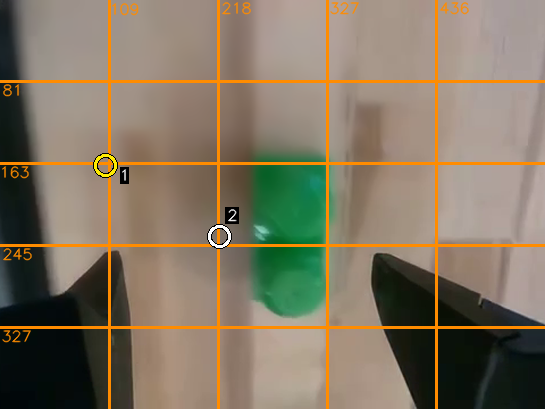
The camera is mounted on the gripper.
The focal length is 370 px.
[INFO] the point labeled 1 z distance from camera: 16cm.
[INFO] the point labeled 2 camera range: 17cm.
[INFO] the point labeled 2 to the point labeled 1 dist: 6cm.
